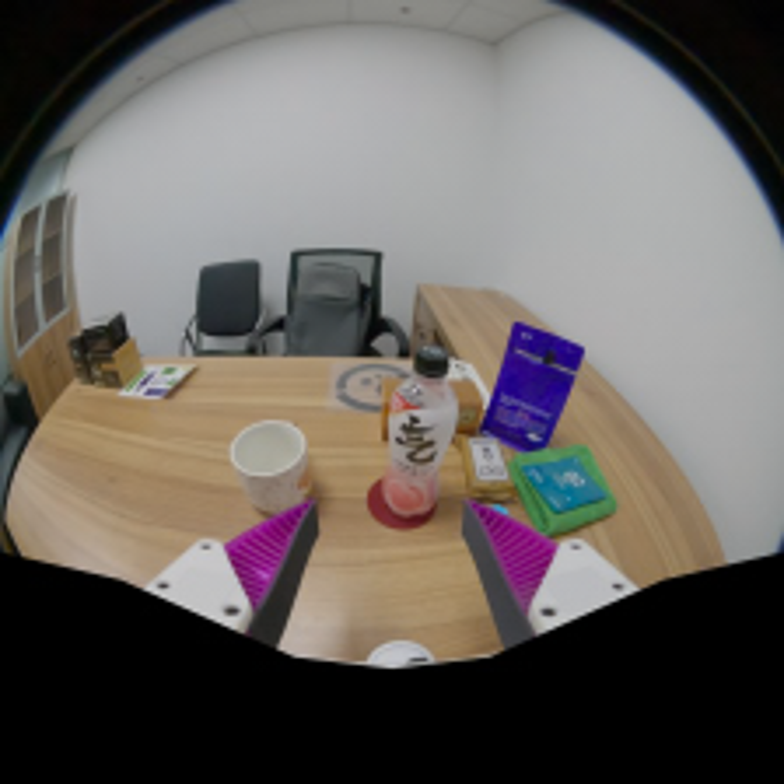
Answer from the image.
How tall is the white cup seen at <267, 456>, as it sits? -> 0.089 m.
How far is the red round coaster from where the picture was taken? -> 0.371 m.
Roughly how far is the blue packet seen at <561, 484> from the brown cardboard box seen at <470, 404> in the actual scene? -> 0.183 m.
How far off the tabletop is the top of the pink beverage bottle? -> 0.211 m.
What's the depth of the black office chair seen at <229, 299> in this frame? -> 1.341 m.
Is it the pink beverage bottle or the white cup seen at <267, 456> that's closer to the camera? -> The pink beverage bottle.
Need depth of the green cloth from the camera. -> 0.326 m.
